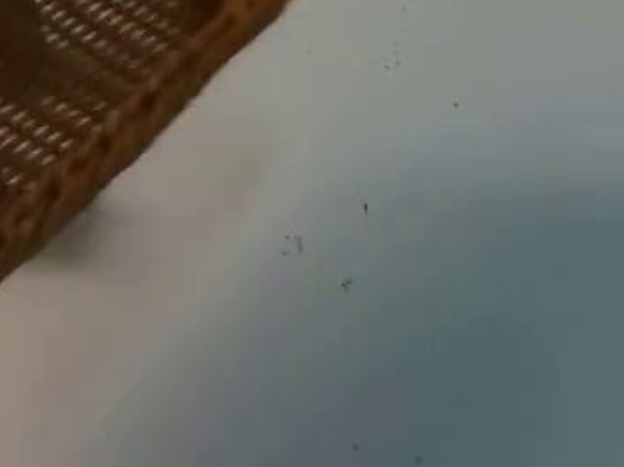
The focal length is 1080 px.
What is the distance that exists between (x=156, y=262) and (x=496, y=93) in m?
0.220

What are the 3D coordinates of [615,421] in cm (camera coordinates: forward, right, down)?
(45.7, 13.1, 8.1)

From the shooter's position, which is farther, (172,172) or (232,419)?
(172,172)

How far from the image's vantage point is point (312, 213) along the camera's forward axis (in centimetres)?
55.8

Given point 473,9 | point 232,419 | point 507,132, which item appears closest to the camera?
point 232,419

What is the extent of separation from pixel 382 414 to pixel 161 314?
0.119 meters

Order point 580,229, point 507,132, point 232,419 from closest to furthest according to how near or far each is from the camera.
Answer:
1. point 232,419
2. point 580,229
3. point 507,132

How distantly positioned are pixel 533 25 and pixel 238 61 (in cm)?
17.9

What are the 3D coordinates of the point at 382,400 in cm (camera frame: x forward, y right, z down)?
(47.1, 3.1, 7.3)

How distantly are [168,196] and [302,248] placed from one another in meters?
0.080

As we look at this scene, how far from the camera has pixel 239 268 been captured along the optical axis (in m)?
0.533

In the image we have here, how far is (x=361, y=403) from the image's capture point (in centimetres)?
47.0

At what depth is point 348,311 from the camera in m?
0.509

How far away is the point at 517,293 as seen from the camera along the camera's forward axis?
51.2 cm

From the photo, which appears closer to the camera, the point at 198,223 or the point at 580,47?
the point at 198,223

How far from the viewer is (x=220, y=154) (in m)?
0.593

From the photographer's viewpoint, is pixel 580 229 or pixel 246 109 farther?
pixel 246 109

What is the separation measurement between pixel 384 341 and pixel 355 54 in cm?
22.0

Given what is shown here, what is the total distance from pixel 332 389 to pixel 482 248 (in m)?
0.113

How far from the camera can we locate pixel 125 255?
54.3 cm

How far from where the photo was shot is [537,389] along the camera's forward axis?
471mm

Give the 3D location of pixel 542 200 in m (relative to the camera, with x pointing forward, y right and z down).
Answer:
(0.556, 0.119, -0.017)

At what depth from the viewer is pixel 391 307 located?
51.0 cm
